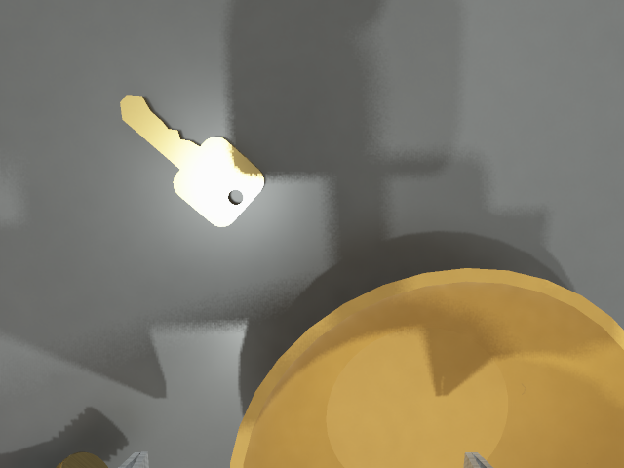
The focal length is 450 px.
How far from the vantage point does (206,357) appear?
0.131m

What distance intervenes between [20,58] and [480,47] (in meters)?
0.119

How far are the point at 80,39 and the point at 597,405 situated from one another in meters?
0.165

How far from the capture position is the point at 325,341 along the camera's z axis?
0.114 metres

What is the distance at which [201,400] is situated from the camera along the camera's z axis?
0.438 ft

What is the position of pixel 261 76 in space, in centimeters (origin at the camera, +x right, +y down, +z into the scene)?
(-1.3, -4.1, 11.8)

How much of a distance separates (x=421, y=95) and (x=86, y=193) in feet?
0.310

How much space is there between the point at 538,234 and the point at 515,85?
4.3cm

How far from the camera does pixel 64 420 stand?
13.2cm

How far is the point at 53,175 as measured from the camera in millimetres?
119

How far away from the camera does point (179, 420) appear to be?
134mm

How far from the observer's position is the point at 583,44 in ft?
0.399

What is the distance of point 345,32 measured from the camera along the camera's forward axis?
0.384 feet

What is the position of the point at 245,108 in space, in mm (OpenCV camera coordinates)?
(-18, -33, 119)

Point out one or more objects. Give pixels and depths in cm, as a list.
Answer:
- bowl (446, 380): 13.3 cm
- key (198, 165): 11.7 cm
